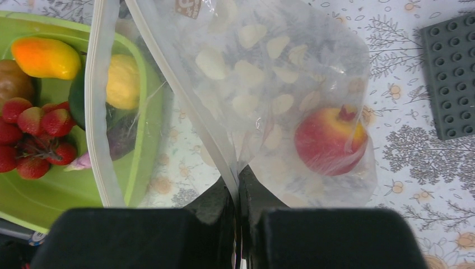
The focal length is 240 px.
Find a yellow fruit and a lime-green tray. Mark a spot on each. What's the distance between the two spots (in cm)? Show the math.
Yellow fruit: pixel (122, 81), depth ≈ 30.4 cm
Lime-green tray: pixel (35, 201), depth ≈ 37.6 cm
Offset in the image plane ≈ 24.3 cm
Depth offset = 37.6 - 30.4 = 7.2 cm
Total distance = sqrt(offset in the image plane^2 + depth offset^2) = sqrt(24.3^2 + 7.2^2) = 25.3 cm
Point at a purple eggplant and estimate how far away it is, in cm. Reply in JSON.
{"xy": [122, 131], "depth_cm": 33.8}
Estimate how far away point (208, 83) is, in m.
0.318
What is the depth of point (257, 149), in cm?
32.5
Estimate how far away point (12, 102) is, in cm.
35.3
